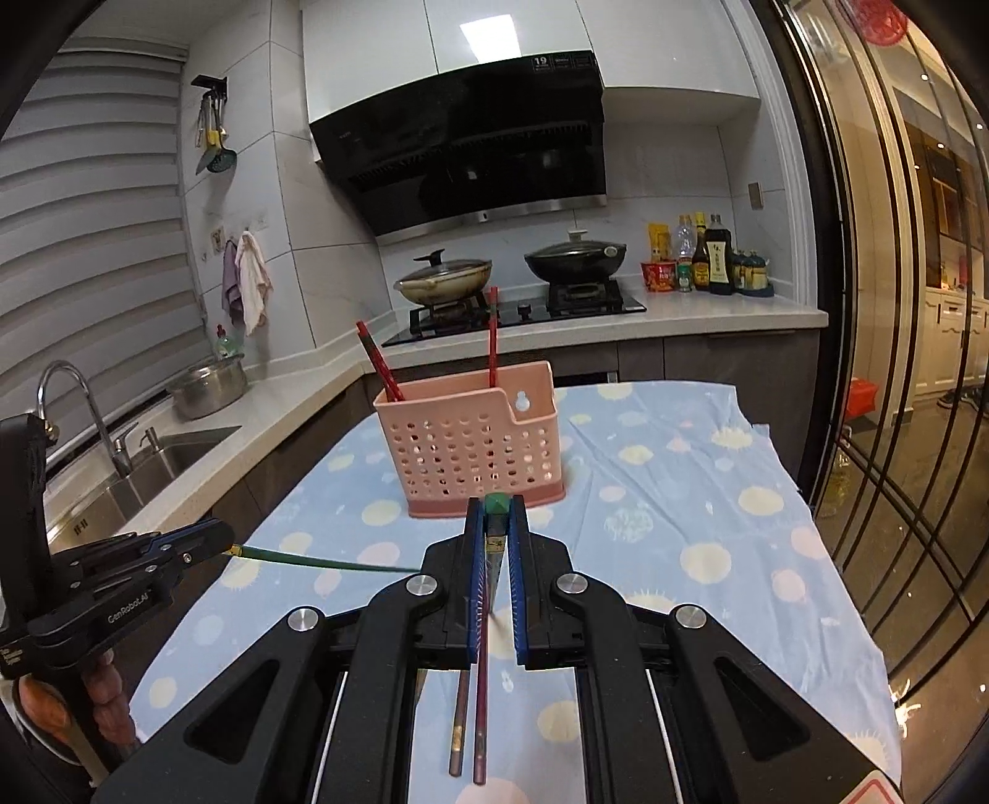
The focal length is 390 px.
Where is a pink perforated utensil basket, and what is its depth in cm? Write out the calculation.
Pixel: (458, 436)
Opposite edges: (391, 453), (557, 430)
Span in pixels = √((557 - 391)² + (453 - 430)²) = 168 px
True span ≈ 17.7 cm
Depth = focal length × true span / span in pixels = 390 × 17.7 / 168 = 41.1 cm
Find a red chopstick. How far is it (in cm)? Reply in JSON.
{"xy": [372, 350], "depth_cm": 41.2}
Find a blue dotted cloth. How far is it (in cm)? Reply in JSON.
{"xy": [681, 506], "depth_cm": 36.6}
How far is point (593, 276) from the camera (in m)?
1.051
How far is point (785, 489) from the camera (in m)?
0.342
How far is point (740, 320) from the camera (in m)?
0.799
